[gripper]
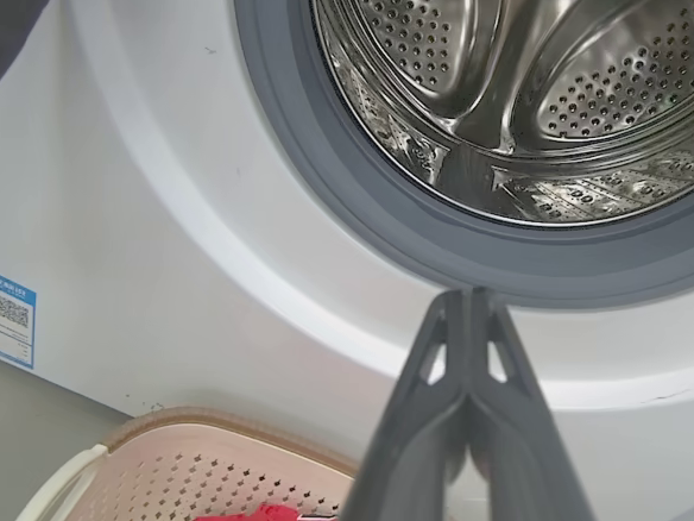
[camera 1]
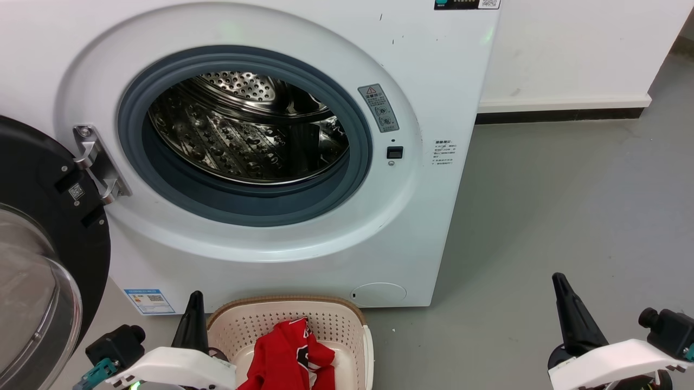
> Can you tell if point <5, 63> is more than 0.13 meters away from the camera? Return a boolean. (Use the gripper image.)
true
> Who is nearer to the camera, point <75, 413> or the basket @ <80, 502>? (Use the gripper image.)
That's the basket @ <80, 502>.
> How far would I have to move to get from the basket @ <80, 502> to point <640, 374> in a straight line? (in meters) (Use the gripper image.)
I get 0.381 meters.
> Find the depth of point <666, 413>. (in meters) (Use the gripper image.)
The depth is 0.369 meters.
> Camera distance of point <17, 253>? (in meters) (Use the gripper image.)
0.466 meters from the camera.
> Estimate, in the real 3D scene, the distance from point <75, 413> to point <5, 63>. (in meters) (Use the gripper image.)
Approximately 0.371 meters.
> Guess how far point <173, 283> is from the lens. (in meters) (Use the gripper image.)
Around 0.434 meters.
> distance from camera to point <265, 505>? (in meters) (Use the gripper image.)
It's 0.490 meters away.
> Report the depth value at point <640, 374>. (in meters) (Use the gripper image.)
Its depth is about 0.377 meters.
